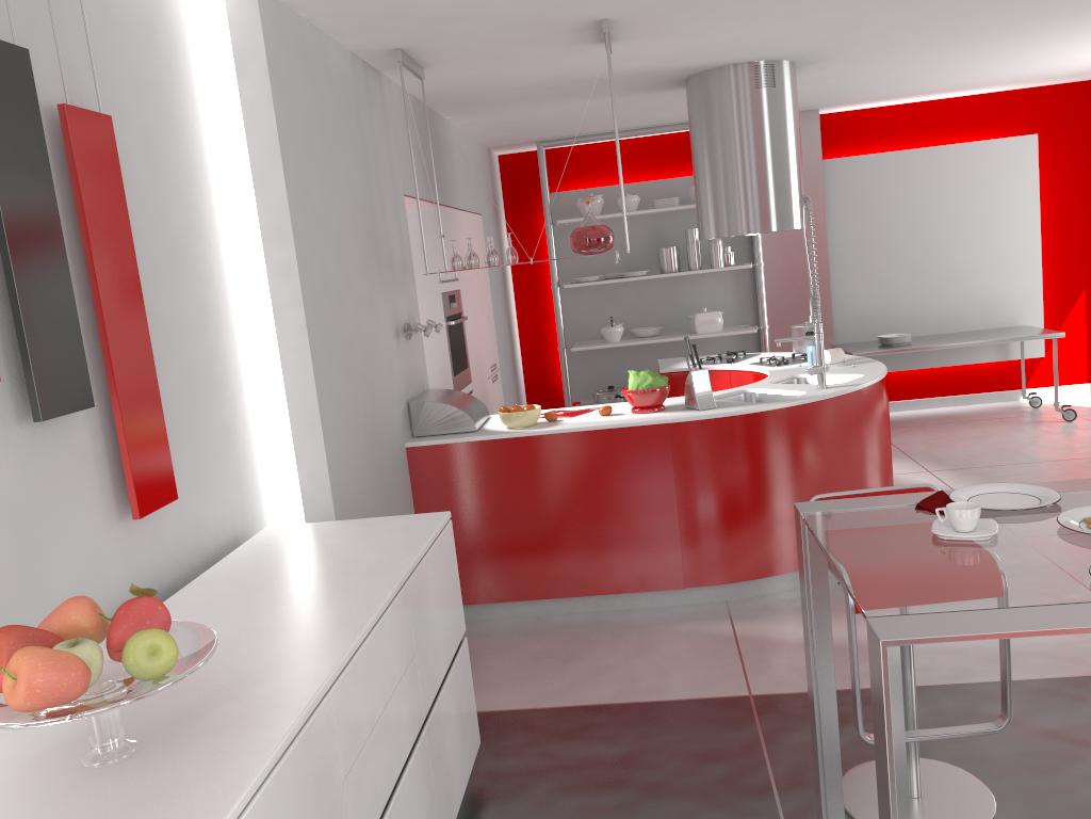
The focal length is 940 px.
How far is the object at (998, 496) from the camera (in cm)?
202.0
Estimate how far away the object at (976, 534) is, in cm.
185.3
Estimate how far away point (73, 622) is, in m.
1.615
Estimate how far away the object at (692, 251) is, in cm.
756.4
